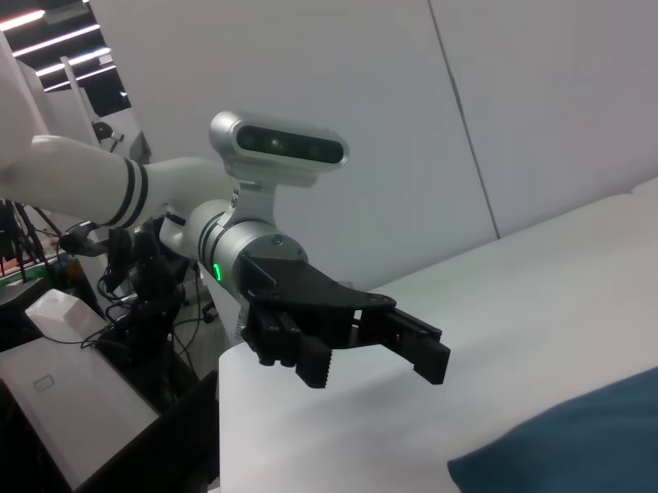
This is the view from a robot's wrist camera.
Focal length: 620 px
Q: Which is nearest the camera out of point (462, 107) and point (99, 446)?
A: point (462, 107)
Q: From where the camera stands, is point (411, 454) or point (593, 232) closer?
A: point (411, 454)
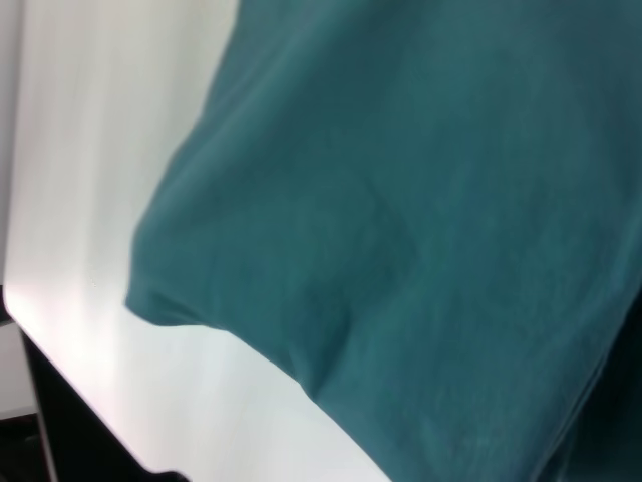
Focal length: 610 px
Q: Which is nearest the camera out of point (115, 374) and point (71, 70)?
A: point (115, 374)
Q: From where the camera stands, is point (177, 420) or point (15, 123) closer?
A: point (177, 420)
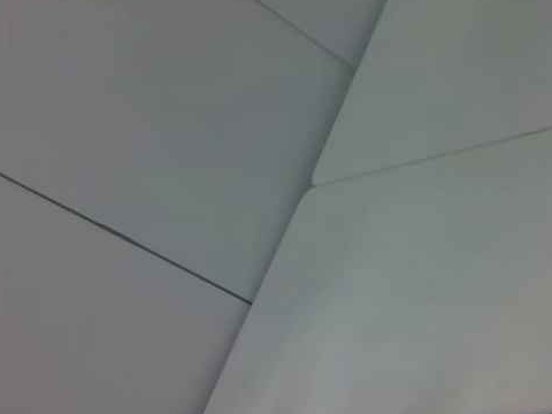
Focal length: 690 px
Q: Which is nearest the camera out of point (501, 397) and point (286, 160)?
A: point (501, 397)
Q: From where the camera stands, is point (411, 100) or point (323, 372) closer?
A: point (323, 372)
